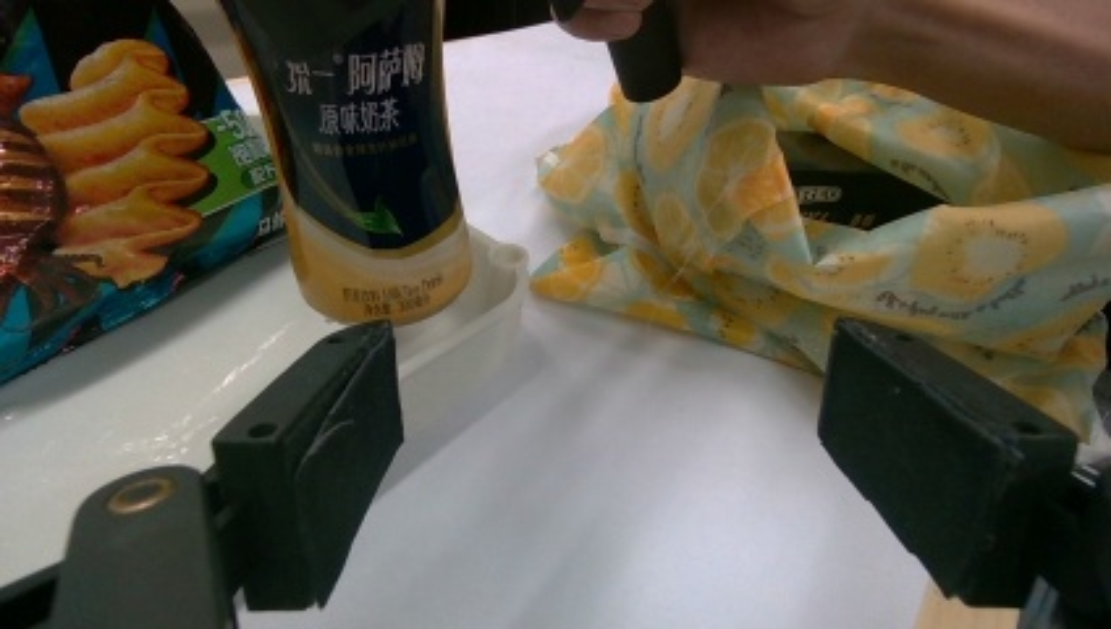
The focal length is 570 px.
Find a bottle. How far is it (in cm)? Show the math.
Position in the image: (373, 158)
Edges: (281, 172), (450, 136)
Apparent span = sqrt((450 - 281)**2 + (172 - 136)**2) = 173 px
Physical span ~ 4.8 cm
Depth = focal length * physical span / apparent span = 570 * 4.8 / 173 = 15.8 cm
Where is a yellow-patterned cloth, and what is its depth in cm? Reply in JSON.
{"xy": [973, 258], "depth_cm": 19.6}
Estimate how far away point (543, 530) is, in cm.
18.8
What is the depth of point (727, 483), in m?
0.210
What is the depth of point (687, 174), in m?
0.234
